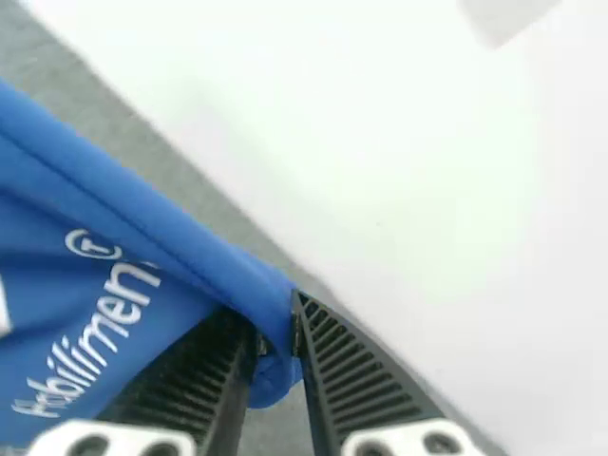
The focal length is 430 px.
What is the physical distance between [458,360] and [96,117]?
22.00 inches

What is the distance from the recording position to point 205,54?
1.593 ft

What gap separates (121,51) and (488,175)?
1.452ft

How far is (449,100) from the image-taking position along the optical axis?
42.6 cm

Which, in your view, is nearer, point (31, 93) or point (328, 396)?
point (328, 396)

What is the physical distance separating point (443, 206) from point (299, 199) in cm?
17.5

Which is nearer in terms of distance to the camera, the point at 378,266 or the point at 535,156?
the point at 535,156

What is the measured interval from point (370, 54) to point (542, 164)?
0.671 feet

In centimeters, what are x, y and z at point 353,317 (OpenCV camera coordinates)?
(5.7, 12.5, 60.0)

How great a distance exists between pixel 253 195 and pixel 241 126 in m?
0.091

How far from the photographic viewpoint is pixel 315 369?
99 mm

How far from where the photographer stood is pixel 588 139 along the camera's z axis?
40.8 centimetres

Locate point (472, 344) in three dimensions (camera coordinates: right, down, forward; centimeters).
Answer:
(21.3, 15.5, 57.6)

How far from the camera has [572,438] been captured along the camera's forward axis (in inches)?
24.09

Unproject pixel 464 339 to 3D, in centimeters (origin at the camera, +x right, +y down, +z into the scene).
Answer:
(20.2, 14.9, 57.5)

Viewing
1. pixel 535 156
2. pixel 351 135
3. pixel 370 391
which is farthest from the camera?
pixel 351 135

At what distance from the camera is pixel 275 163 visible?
53.0 centimetres

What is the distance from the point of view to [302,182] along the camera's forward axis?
53.0cm

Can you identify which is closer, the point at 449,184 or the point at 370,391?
the point at 370,391

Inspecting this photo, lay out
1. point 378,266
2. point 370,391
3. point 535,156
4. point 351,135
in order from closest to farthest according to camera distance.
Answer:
point 370,391, point 535,156, point 351,135, point 378,266

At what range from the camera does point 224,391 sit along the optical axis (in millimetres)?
90

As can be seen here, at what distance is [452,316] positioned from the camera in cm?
56.1

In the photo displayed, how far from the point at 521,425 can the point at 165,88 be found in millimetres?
672
